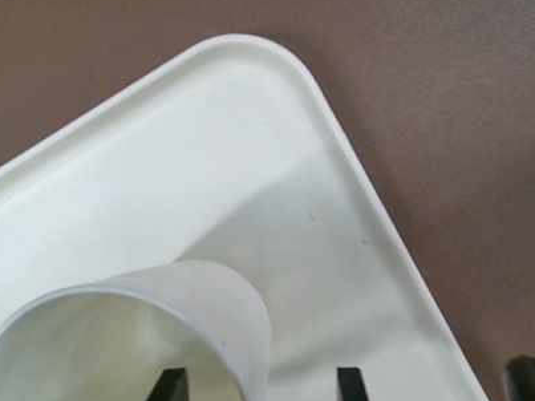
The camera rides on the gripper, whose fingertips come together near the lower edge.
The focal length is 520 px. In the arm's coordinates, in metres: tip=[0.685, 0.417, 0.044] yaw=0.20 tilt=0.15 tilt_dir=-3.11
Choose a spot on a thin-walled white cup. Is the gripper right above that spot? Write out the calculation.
Thin-walled white cup: at (73, 363)
Spot straight below the gripper: (277, 353)
Gap right in the picture ~ -0.064 m
Gap up in the picture ~ 0.006 m
Picture right, in the arm's axes = (cos(yaw), sin(yaw)) = (cos(0.20), sin(0.20)) = (0.980, 0.199)
Picture up, in the arm's axes = (-sin(yaw), cos(yaw)) = (-0.199, 0.980)
Move = gap right * picture right + gap up * picture up = -0.064 * (0.980, 0.199) + 0.006 * (-0.199, 0.980) = (-0.064, -0.007) m
Target = tip + move = (0.685, 0.417) + (-0.064, -0.007) = (0.621, 0.410) m
Distance to move = sqrt((-0.064)**2 + (-0.007)**2) = 0.064 m
Lined up (within 0.02 m)? 0.064 >= 0.02, so no
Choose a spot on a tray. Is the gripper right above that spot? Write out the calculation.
Tray: at (221, 160)
Spot straight below the gripper: (277, 353)
Gap right in the picture ~ -0.023 m
Gap up in the picture ~ 0.074 m
Picture right, in the arm's axes = (cos(yaw), sin(yaw)) = (cos(0.20), sin(0.20)) = (0.980, 0.199)
Picture up, in the arm's axes = (-sin(yaw), cos(yaw)) = (-0.199, 0.980)
Move = gap right * picture right + gap up * picture up = -0.023 * (0.980, 0.199) + 0.074 * (-0.199, 0.980) = (-0.037, 0.068) m
Target = tip + move = (0.685, 0.417) + (-0.037, 0.068) = (0.648, 0.485) m
Distance to move = sqrt((-0.037)**2 + 0.068**2) = 0.077 m
Lined up (within 0.02 m)? 0.077 >= 0.02, so no
